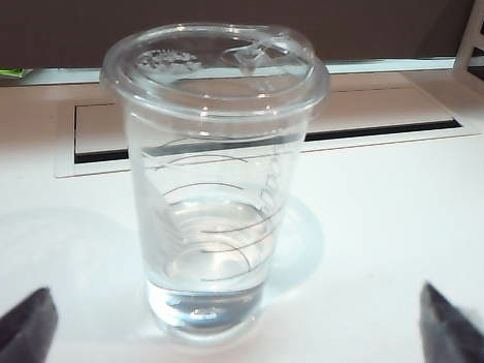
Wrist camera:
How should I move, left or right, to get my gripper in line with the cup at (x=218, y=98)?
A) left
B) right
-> A
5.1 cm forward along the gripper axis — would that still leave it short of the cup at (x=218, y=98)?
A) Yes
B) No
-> A
